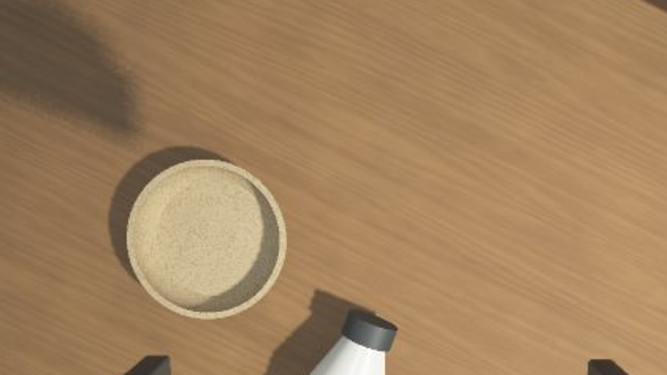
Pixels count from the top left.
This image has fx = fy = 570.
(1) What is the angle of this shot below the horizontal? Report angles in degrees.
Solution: 84
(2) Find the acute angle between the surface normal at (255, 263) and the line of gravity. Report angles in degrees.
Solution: 1
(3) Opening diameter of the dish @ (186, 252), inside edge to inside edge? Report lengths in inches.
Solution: 3
